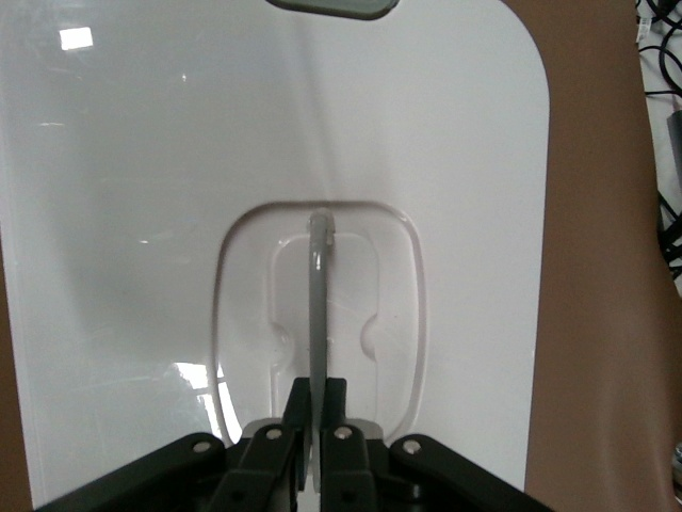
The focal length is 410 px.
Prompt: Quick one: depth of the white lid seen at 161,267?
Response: Approx. 17.8 centimeters

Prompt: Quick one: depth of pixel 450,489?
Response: Approx. 9.4 centimeters

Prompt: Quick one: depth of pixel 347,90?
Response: Approx. 17.7 centimeters

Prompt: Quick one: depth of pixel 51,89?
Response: Approx. 15.1 centimeters

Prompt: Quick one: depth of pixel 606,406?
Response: Approx. 49.8 centimeters

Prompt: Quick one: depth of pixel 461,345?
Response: Approx. 21.0 centimeters

